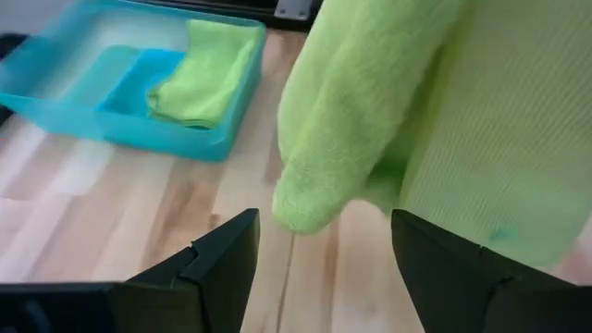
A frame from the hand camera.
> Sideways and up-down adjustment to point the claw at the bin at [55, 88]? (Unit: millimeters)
left: 310, up: 25
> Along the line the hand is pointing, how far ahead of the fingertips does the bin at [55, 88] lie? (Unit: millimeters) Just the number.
280
